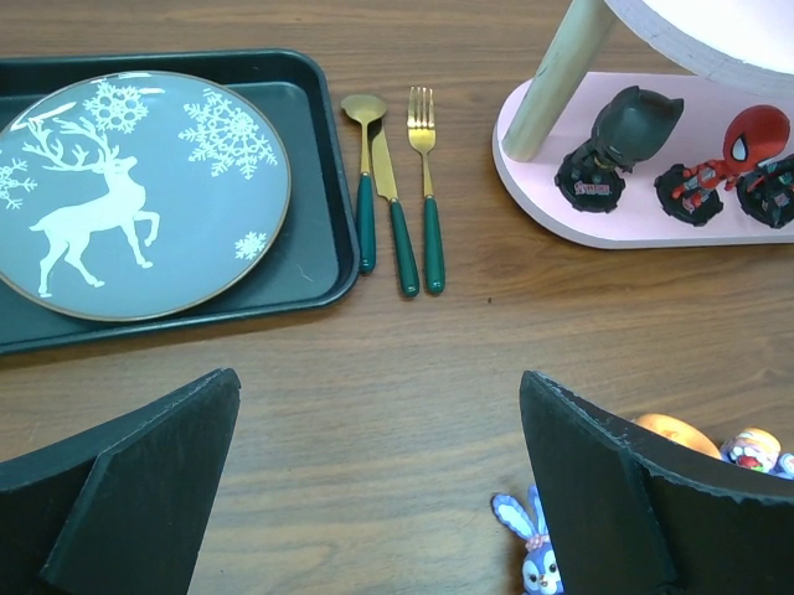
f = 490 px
would 0.43 m of forward travel leave the gripper short of the black rectangular tray @ 307,272
Return a boolean. -> False
Distance from the end of the fingers to the blue bunny @ 541,573, please. Round it. -> 0.21 m.
In image terms, is the black rectangular tray @ 307,272 left of the end effector? Return a boolean. -> True
